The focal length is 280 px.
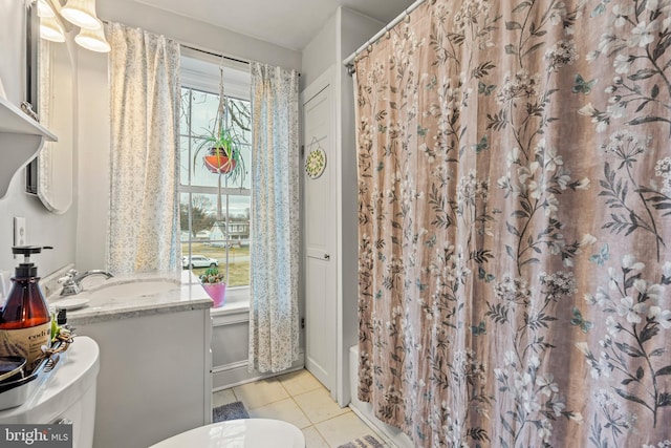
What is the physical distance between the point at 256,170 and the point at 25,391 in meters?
1.82

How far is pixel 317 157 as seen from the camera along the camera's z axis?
2.17m

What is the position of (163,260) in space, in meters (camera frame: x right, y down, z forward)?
(-1.15, 0.24, 1.87)

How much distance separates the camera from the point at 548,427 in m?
0.86

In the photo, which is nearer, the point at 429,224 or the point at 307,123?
the point at 429,224

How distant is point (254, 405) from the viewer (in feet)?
6.30

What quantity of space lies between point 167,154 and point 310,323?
164 cm

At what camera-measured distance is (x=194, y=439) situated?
912 mm

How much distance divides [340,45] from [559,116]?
1521mm

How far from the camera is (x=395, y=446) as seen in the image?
5.08 ft

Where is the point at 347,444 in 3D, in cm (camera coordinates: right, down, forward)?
(7, 124, 158)

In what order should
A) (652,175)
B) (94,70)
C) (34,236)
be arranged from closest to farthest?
(652,175), (34,236), (94,70)

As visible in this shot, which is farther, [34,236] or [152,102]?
[152,102]

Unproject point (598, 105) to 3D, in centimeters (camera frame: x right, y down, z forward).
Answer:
(73, -33, 78)

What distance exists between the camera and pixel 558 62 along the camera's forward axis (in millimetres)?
843

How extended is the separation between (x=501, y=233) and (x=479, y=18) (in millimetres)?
809

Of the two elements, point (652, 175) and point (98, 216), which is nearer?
point (652, 175)

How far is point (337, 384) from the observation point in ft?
6.35

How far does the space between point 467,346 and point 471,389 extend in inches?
6.5

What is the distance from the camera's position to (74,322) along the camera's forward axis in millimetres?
1001

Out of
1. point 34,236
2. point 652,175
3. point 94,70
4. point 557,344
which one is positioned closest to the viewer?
point 652,175

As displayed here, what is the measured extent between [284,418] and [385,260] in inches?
47.9

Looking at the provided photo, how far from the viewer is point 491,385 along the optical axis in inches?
40.2
